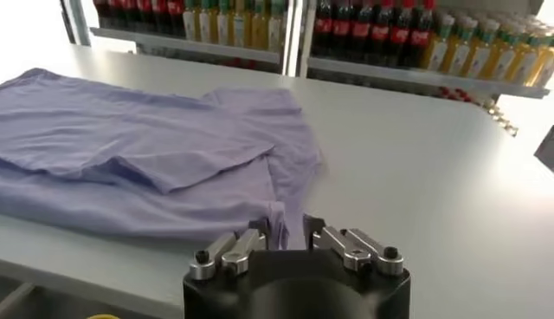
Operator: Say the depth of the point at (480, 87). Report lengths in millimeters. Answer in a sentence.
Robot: Relative to the camera, the point at (480, 87) sits at a depth of 1038 mm.
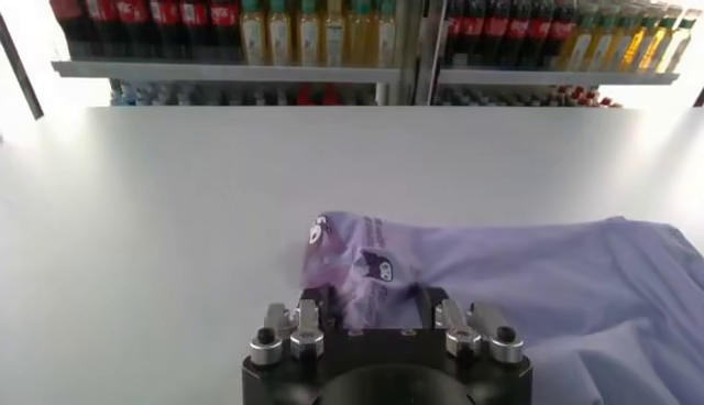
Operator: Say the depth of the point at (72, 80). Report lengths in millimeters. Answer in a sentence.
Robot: Relative to the camera, the point at (72, 80) sits at a depth of 1234 mm.
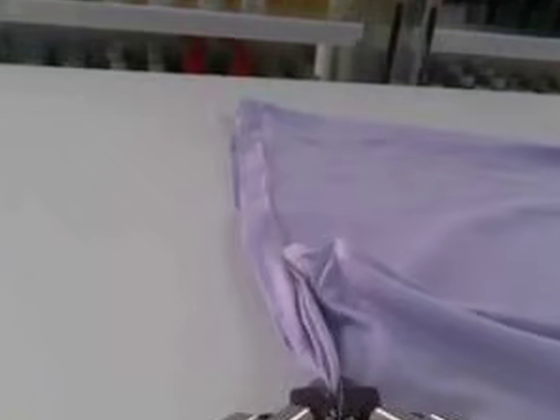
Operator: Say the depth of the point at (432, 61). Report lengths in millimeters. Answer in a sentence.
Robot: Relative to the camera, the point at (432, 61) sits at a depth of 1308 mm.
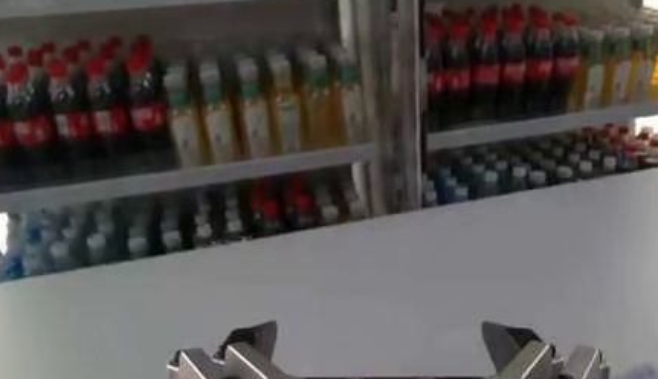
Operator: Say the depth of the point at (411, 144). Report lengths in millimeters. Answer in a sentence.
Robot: Relative to the camera, the point at (411, 144) sits at a depth of 1039 mm.
